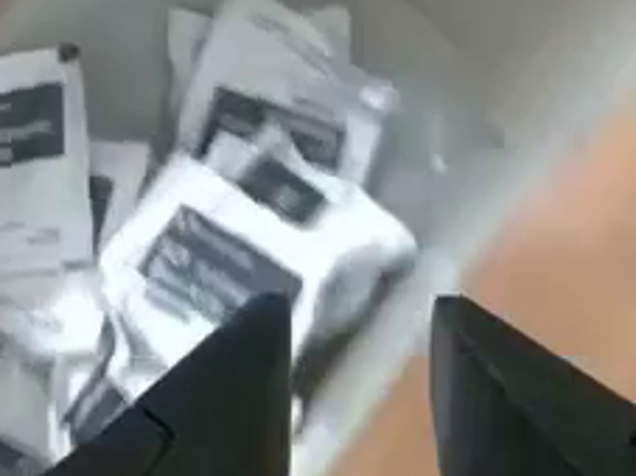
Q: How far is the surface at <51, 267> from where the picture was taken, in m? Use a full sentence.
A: The surface at <51, 267> sits 0.211 meters from the camera.
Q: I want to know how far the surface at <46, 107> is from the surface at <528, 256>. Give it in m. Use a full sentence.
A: The 3D distance between the surface at <46, 107> and the surface at <528, 256> comes to 0.133 meters.
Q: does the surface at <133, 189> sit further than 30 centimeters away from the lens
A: no
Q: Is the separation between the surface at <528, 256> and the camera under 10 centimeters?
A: no
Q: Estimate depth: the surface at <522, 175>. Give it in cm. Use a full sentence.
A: The surface at <522, 175> appears at a camera distance of 19.0 centimeters.
